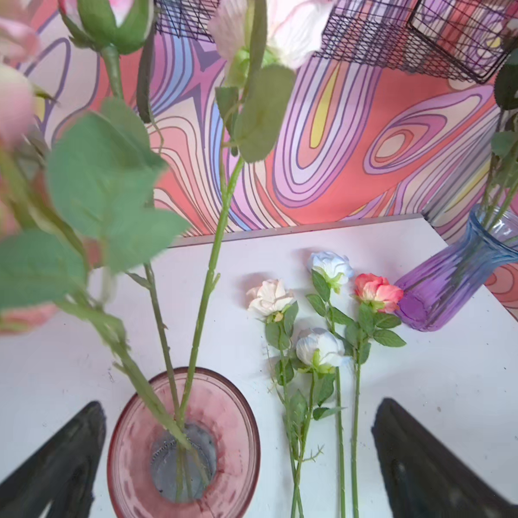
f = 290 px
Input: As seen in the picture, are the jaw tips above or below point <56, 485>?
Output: Above
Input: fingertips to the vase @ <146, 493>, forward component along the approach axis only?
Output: 1.8 inches
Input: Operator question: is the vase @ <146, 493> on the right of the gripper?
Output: Nope
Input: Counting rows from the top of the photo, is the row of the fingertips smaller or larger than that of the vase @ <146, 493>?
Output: Smaller
